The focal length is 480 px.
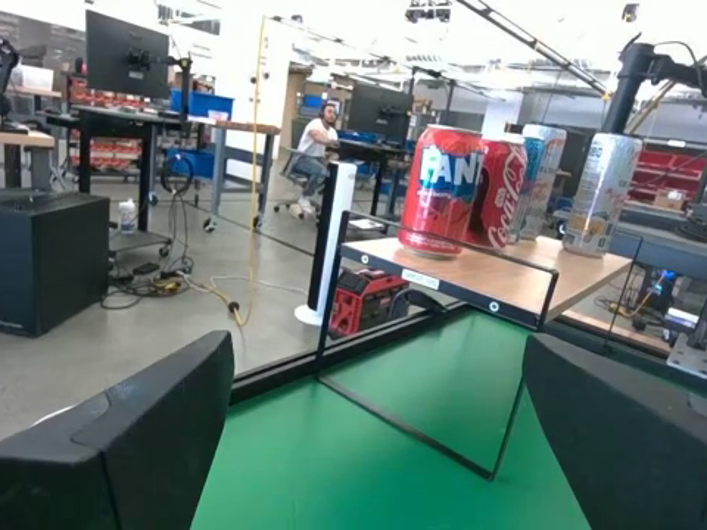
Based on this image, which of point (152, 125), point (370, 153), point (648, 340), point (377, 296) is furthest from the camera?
point (370, 153)

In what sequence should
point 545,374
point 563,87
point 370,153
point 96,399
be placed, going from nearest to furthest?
point 96,399 → point 545,374 → point 370,153 → point 563,87

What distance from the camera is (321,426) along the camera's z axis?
0.419 m

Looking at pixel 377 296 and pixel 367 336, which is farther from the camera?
pixel 377 296

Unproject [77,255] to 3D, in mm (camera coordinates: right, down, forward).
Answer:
(-1268, -44, 2134)

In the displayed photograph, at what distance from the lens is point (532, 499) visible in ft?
1.219

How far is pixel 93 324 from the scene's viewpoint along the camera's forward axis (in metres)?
2.144

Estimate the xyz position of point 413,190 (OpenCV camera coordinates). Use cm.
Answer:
(5.7, -7.2, 46.4)

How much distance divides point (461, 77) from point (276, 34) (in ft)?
5.703

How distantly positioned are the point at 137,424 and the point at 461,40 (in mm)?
4732

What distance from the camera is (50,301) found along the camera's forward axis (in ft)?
6.592

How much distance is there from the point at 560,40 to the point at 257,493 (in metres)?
4.522

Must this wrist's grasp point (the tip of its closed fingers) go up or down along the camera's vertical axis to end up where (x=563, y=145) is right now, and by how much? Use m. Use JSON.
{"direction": "up", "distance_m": 0.178}

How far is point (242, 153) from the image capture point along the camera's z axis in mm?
3518

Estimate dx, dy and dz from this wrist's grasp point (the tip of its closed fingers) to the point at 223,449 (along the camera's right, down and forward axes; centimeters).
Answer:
(-10.8, 12.3, 25.4)

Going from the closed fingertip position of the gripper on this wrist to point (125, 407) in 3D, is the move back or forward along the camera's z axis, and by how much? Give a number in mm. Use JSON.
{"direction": "back", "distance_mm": 42}

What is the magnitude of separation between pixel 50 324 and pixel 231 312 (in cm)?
82.5

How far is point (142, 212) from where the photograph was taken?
3.268 metres

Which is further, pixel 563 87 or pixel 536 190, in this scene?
pixel 563 87

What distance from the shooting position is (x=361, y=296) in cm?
210.7

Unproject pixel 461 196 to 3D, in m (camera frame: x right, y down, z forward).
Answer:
(0.100, -0.064, 0.449)

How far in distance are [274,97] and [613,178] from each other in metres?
4.302

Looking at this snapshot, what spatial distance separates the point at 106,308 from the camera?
2.330 m

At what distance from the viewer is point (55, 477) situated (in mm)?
47

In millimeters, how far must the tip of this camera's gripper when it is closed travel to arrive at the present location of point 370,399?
385

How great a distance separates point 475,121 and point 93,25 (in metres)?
3.143
